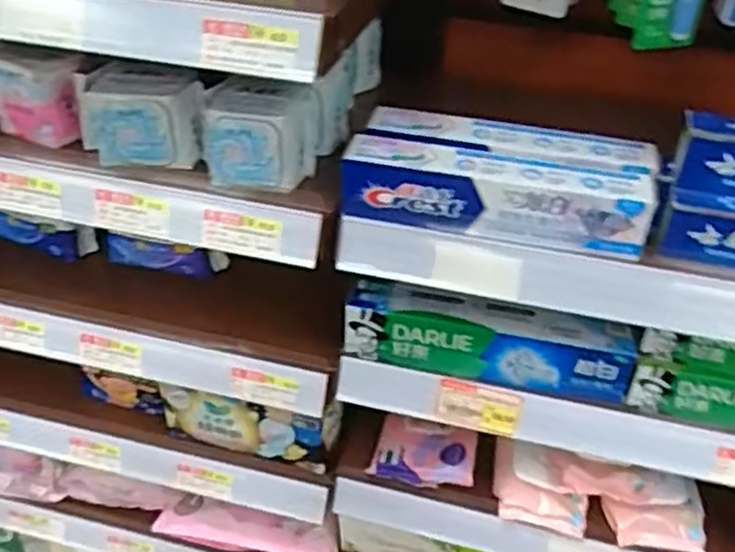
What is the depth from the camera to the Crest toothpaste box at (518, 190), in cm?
54.8
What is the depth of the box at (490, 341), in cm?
63.5
